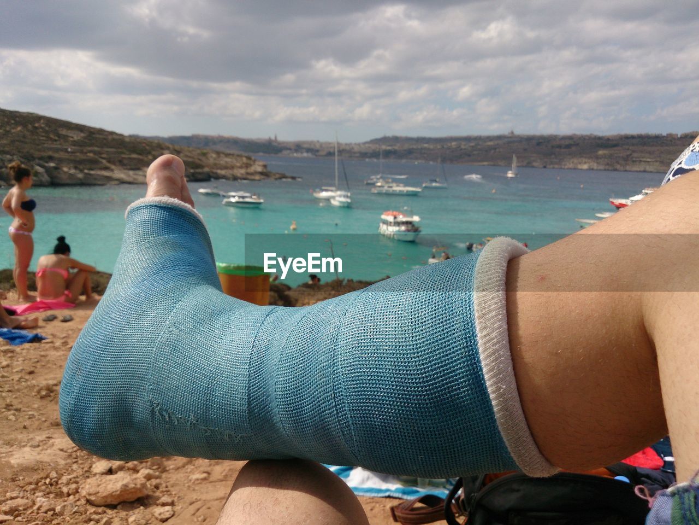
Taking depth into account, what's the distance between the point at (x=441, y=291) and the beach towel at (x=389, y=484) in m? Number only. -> 0.782
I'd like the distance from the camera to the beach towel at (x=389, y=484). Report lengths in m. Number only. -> 1.581
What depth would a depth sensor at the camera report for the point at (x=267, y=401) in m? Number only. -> 0.972
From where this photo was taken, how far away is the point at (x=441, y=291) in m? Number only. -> 0.918
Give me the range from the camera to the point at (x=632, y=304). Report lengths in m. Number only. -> 0.866
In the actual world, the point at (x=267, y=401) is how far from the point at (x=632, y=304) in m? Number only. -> 0.445
